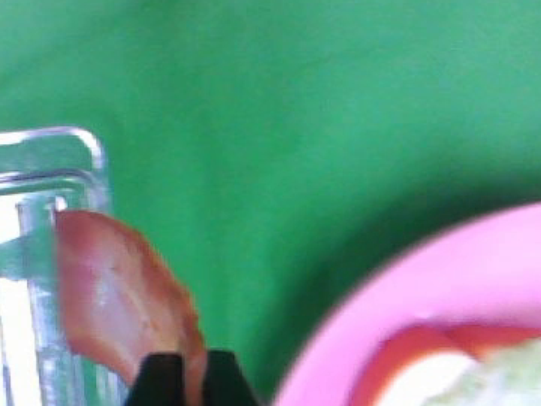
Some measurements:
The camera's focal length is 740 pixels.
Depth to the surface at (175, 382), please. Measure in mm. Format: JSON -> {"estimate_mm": 103}
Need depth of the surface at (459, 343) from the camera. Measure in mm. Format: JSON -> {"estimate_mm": 255}
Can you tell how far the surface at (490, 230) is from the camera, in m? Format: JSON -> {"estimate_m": 0.237}
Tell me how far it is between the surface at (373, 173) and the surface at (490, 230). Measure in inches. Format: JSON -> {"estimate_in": 1.7}
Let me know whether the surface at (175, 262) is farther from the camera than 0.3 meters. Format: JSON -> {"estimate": false}
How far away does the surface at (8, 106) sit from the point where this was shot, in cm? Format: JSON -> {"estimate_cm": 22.8}
